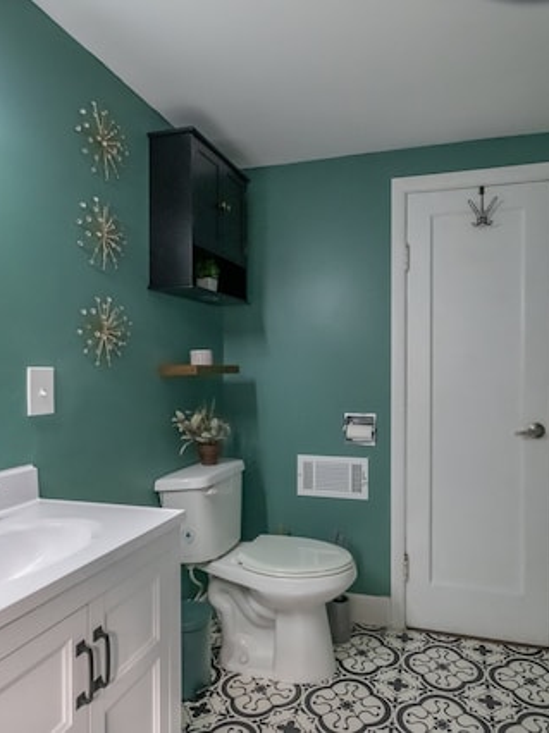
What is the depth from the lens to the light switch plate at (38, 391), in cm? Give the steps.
Edges: (39, 366), (40, 416)
Actual span across the view ≈ 14.2 cm
Span in the image = √((40 − 39)² + (416 − 366)²) = 50 px
Focal length ≈ 490 px
Distance from the camera = focal length × actual span / span in the image = 490 × 14.2 / 50 = 139.2 cm
